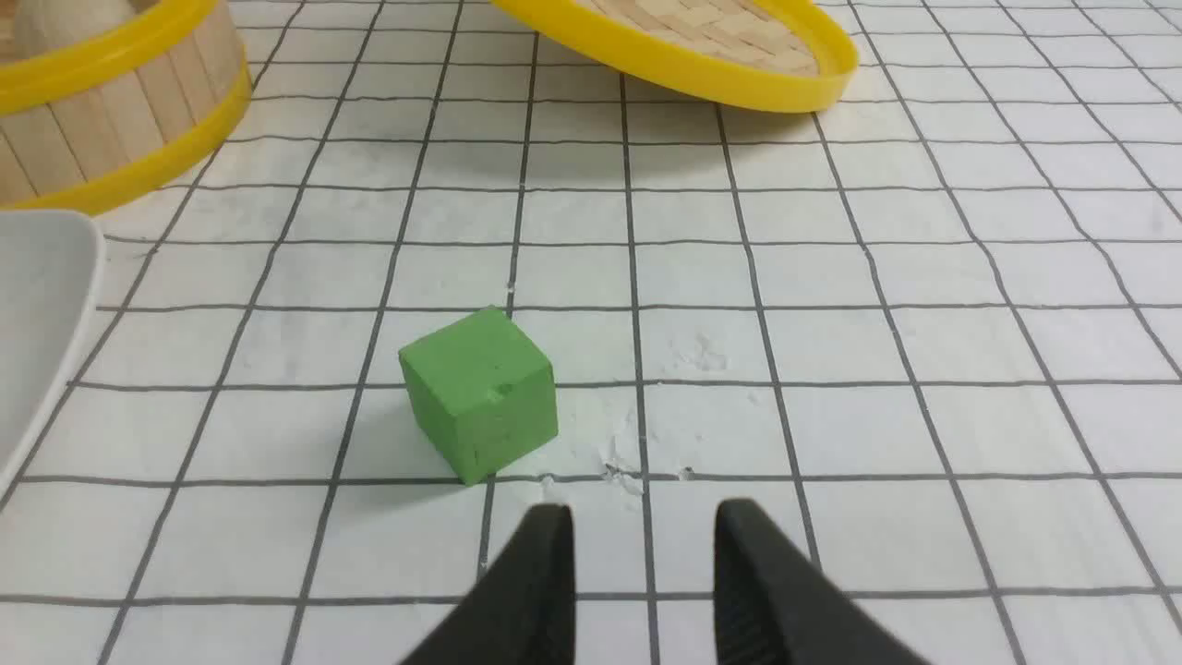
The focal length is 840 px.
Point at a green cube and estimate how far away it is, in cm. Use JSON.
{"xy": [479, 392], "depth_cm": 24.1}
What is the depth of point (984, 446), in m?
0.273
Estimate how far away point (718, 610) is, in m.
0.114
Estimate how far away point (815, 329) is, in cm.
31.3
